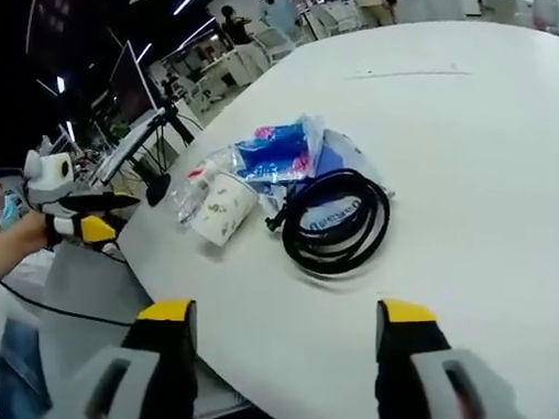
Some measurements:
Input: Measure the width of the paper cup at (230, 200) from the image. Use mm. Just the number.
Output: 52
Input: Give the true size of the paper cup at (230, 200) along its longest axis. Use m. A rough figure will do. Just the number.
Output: 0.08
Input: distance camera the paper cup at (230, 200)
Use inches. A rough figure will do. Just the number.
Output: 11
